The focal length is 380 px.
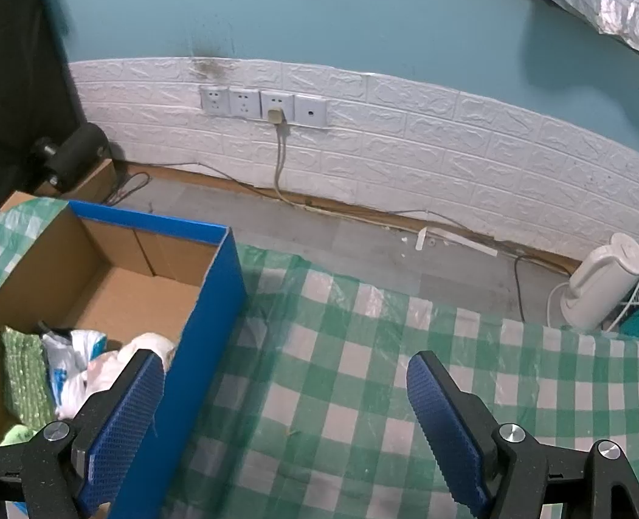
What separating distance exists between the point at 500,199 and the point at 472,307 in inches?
10.88

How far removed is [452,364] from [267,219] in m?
0.735

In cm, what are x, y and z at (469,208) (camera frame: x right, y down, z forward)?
(38.7, -12.9, 90.4)

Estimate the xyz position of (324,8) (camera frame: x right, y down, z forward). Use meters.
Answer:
(0.021, -0.502, 0.632)

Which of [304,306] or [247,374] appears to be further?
[304,306]

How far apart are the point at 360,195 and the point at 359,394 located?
70.0 cm

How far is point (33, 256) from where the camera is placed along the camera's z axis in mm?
325

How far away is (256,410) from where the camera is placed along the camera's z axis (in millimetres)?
323

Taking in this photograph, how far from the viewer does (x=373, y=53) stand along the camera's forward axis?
26.94 inches

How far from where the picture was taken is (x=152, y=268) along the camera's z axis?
1.393 feet

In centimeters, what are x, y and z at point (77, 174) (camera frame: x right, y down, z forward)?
(-71.3, -25.7, 92.7)

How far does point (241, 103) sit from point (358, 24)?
35.8cm

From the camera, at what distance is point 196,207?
3.424 feet

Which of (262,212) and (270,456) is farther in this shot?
(262,212)

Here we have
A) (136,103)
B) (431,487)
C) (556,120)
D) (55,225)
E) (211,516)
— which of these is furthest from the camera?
(136,103)

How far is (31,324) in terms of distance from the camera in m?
0.328

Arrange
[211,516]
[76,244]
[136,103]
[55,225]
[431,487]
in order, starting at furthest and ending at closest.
1. [136,103]
2. [76,244]
3. [55,225]
4. [431,487]
5. [211,516]

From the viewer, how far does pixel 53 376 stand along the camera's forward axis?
11.35 inches

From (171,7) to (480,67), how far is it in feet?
2.289

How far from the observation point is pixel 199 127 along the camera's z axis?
948 millimetres

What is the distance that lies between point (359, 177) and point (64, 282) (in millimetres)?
733

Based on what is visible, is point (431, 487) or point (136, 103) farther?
point (136, 103)

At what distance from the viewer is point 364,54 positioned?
0.693 m
